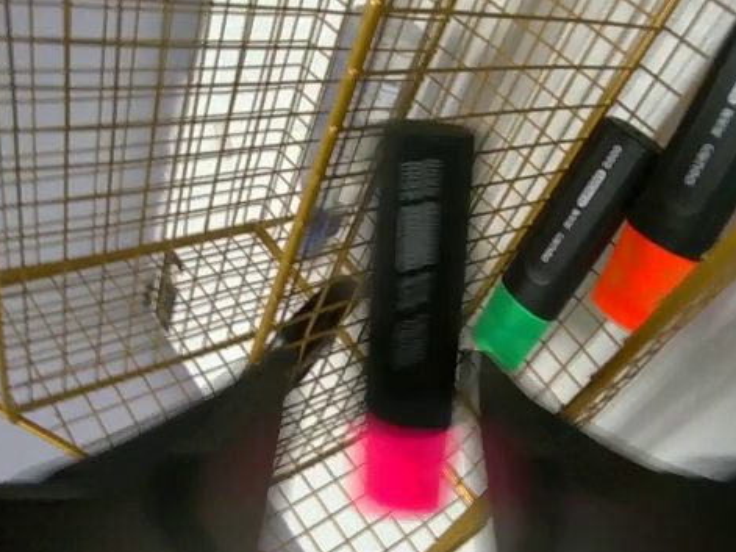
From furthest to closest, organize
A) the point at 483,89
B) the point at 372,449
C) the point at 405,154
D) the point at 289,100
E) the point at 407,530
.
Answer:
the point at 407,530 > the point at 289,100 > the point at 483,89 > the point at 372,449 > the point at 405,154

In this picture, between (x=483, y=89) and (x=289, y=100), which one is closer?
(x=483, y=89)

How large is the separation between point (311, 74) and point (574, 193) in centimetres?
20.5

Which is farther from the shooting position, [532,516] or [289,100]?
[289,100]

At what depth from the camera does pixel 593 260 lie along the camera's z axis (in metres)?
0.212

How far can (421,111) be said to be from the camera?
0.301 meters

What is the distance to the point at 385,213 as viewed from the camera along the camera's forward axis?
119 millimetres

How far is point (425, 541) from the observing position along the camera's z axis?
1.319ft

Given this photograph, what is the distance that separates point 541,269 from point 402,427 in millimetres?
100

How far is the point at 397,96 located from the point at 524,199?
0.072 metres

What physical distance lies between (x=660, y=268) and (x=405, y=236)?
10.6 centimetres

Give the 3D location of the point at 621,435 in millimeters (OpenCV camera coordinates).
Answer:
(116, 73, 271)

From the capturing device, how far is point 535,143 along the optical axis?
0.250 m

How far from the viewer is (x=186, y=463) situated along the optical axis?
8.0 centimetres

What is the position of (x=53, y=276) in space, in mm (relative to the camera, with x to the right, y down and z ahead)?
(-159, 0, 320)

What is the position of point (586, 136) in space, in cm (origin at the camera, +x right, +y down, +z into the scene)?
(8.3, -5.2, 22.8)

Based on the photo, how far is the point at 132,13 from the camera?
0.437m

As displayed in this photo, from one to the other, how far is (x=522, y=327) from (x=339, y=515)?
30.8 cm

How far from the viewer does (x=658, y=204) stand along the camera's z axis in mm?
183

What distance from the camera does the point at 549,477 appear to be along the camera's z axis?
0.070m

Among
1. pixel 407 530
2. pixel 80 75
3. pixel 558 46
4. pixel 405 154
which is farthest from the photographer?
pixel 80 75

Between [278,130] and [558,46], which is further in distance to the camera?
[278,130]

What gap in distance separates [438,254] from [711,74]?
4.30 inches
